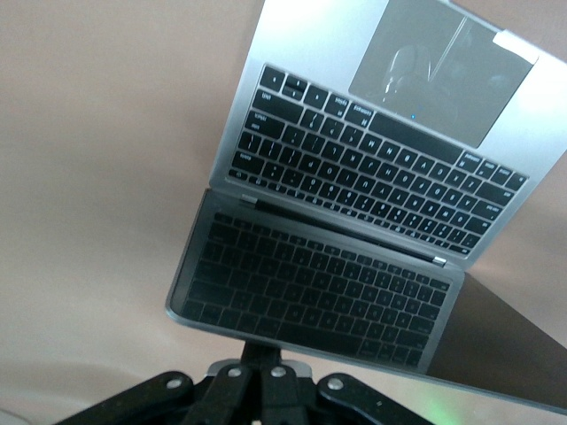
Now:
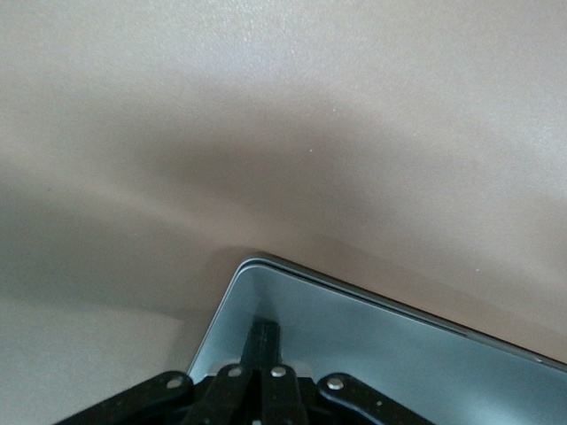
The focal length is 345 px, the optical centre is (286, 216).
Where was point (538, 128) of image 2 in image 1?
out of view
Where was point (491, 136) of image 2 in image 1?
out of view
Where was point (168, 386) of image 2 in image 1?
on the gripper
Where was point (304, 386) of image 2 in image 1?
on the gripper
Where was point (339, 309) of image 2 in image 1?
out of view
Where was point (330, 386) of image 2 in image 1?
on the gripper
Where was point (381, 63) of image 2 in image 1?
out of view
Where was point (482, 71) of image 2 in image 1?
out of view
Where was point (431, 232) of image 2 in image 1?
out of view
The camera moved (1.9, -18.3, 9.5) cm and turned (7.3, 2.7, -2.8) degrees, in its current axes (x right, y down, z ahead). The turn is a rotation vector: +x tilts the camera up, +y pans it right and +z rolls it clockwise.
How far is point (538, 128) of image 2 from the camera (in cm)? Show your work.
Same point in image 1: out of view, so can't triangulate
Estimated depth ≈ 14.6 cm
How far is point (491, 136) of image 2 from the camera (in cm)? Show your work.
Same point in image 1: out of view, so can't triangulate
Estimated depth ≈ 14.5 cm
